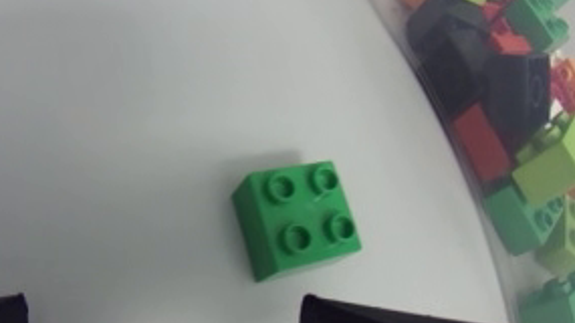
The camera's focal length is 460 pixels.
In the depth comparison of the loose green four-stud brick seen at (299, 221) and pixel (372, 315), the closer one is pixel (372, 315).
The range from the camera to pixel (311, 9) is 21.4 cm.
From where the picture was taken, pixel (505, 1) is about 16.1 cm away.
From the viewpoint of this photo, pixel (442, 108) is 21.0 cm away.
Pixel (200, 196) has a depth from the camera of 15.1 cm.
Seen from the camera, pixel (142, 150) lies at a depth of 15.0 cm.
